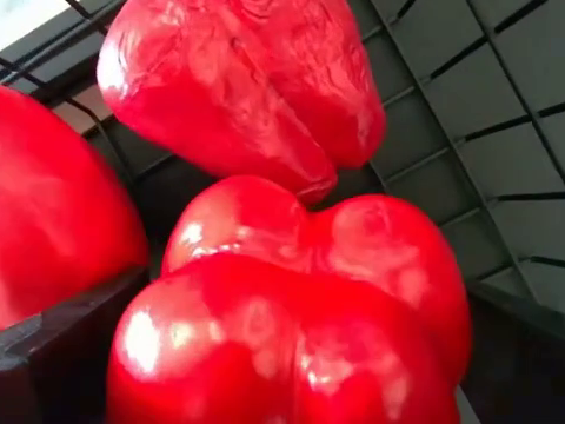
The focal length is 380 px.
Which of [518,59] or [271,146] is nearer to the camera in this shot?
[271,146]

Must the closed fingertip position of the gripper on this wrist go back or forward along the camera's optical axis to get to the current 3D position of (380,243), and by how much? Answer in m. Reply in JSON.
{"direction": "back", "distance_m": 0.031}

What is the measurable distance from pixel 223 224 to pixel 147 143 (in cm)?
8.8

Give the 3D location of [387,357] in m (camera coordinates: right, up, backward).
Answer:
(0.017, -0.024, -0.064)

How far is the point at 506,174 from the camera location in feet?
0.494

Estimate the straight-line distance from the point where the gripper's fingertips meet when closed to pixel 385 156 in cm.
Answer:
7.1

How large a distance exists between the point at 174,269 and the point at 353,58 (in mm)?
66

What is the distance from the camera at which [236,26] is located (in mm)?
86

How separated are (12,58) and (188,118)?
0.104 m

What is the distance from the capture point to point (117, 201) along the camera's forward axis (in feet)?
0.342

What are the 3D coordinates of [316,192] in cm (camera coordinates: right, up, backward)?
(0.9, 0.5, -10.2)

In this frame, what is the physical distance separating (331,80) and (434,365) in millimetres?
65

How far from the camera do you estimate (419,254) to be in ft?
0.257

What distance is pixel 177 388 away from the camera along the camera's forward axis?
0.061 meters

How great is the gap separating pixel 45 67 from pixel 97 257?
9.3 centimetres

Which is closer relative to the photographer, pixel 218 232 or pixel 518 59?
pixel 218 232

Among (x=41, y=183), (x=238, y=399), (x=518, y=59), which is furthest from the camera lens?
(x=518, y=59)

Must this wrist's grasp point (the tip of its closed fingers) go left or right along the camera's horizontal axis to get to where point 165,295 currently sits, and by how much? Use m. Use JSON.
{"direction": "left", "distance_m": 0.022}

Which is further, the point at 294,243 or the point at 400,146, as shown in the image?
the point at 400,146

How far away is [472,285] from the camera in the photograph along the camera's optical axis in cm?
9.3

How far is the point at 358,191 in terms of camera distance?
0.497 feet

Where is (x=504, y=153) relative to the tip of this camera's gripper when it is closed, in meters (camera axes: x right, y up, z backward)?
(0.082, 0.042, -0.040)

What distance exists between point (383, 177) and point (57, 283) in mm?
118

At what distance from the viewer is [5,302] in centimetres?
8.7

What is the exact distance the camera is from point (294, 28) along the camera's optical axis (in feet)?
0.293

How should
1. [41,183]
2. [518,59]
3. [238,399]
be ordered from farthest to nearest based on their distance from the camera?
[518,59] → [41,183] → [238,399]

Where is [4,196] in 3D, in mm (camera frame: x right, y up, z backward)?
(-67, 4, -86)
